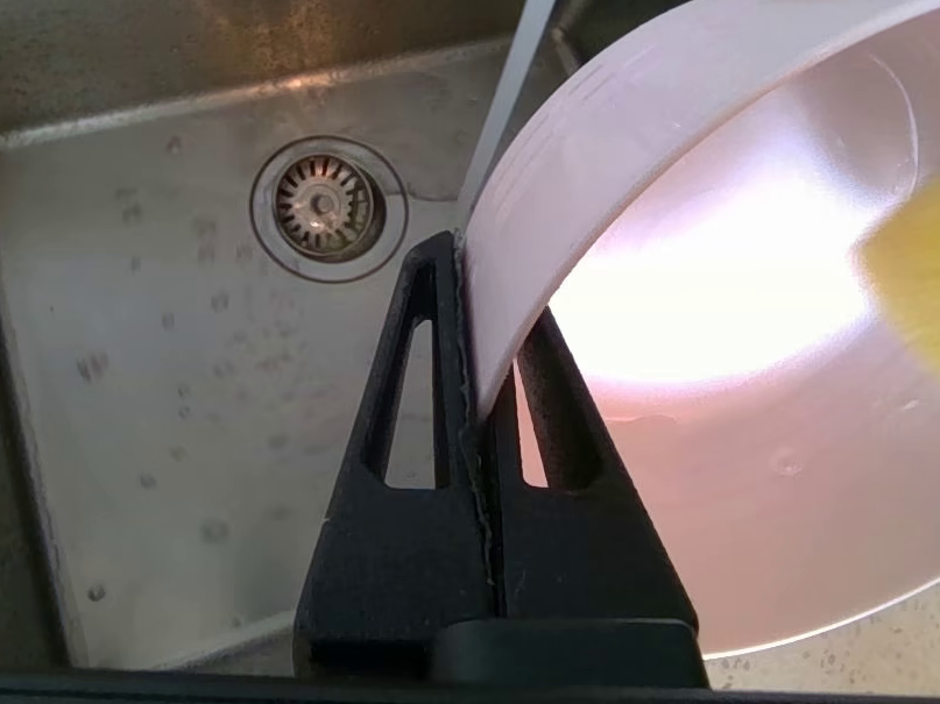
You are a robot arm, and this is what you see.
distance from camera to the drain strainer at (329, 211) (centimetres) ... 56.9
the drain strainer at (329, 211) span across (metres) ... 0.116
